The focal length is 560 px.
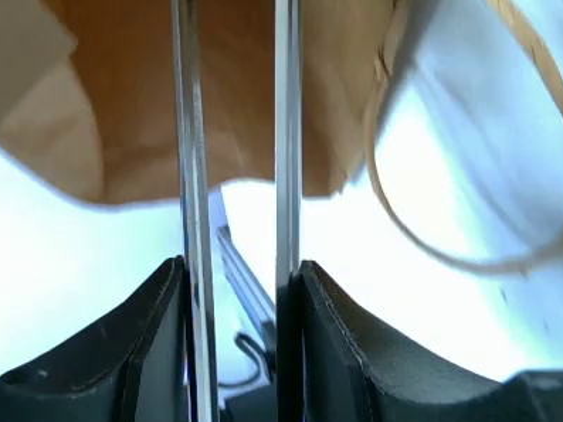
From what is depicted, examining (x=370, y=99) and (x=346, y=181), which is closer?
(x=370, y=99)

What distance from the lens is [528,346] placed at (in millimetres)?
181

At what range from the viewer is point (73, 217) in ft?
2.123

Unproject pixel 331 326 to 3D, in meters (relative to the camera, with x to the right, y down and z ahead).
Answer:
(0.008, 0.020, 0.098)

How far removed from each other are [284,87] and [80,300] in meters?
0.612

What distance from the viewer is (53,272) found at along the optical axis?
0.661 meters

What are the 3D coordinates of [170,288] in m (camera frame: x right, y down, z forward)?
(-0.023, 0.016, 0.115)

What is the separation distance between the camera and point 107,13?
9.64 inches

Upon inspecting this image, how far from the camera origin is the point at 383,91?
0.212 m

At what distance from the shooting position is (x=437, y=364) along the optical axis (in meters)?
0.081

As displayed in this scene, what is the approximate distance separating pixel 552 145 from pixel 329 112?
0.356ft

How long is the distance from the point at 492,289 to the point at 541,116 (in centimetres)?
6.7

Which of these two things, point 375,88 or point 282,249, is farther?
point 375,88

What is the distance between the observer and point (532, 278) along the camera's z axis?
170 millimetres

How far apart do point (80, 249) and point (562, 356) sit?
0.592 meters

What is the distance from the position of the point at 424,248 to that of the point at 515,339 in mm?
53

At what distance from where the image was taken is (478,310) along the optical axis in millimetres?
204

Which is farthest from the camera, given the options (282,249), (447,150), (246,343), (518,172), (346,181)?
(246,343)

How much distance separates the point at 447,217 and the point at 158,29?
153 millimetres

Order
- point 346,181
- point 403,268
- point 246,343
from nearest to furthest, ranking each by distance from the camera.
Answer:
point 403,268, point 346,181, point 246,343

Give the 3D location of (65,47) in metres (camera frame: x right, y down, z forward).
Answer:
(-0.084, -0.064, 0.209)

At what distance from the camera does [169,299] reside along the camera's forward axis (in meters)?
0.110

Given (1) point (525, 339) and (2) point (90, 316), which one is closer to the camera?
(1) point (525, 339)
